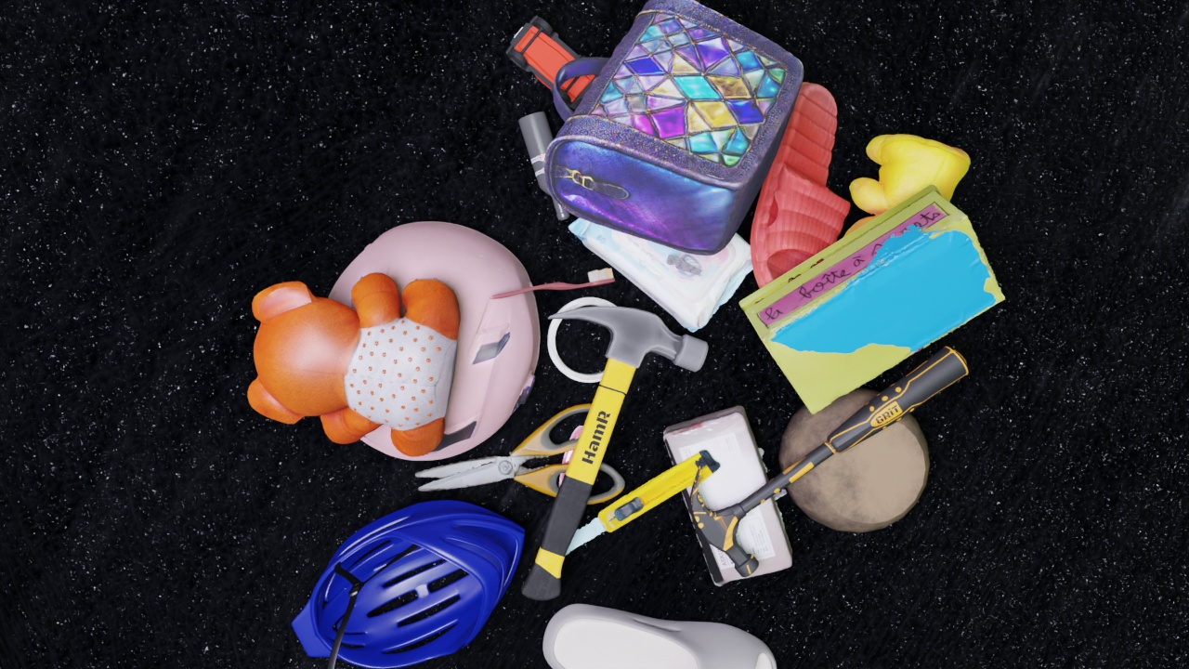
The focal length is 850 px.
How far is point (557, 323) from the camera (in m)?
0.922
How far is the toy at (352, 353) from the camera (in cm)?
74.1
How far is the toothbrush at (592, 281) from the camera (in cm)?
85.9
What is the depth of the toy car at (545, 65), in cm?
88.7
